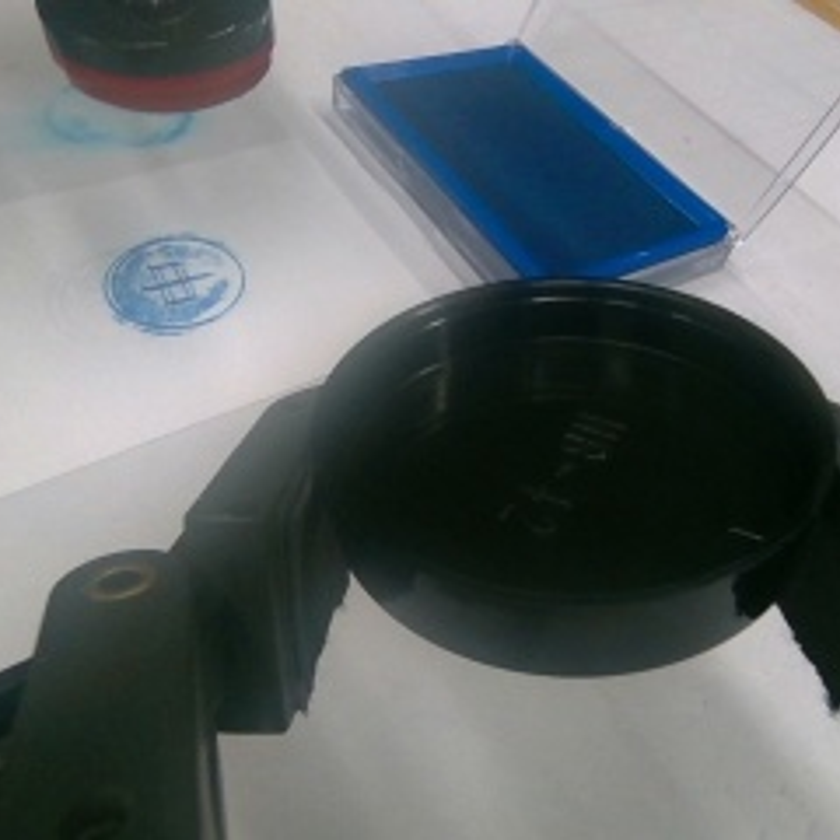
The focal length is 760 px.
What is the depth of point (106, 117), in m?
0.267
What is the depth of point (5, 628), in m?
0.156
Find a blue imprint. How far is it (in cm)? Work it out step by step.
Pixel: (173, 281)
Edge pixels: (114, 306), (235, 260)
Size in pixels = √((235 − 114)² + (306 − 260)²) = 129 px
Physical size ≈ 3.7 cm
Distance = focal length × physical size ÷ size in pixels = 760 × 3.7 ÷ 129 = 21.8 cm
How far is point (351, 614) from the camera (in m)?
0.170
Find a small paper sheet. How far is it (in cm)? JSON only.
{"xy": [19, 376], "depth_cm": 19.4}
